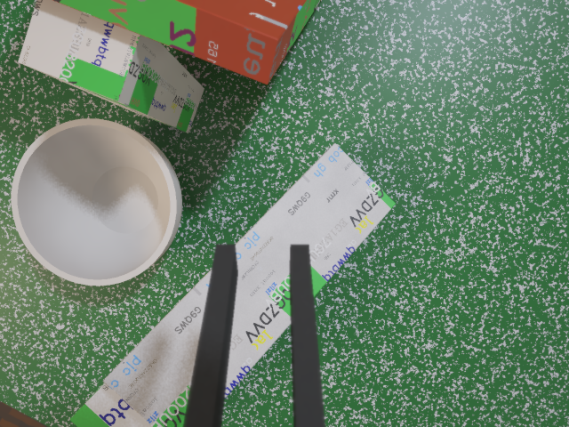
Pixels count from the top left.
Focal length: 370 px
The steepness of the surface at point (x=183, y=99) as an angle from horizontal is 90 deg.
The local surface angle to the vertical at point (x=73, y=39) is 90 deg.
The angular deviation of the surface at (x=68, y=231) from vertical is 36 deg.
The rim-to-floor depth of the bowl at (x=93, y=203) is 4.4 centimeters.
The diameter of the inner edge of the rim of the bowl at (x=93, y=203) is 9.9 centimeters.
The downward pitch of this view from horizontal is 85 deg.
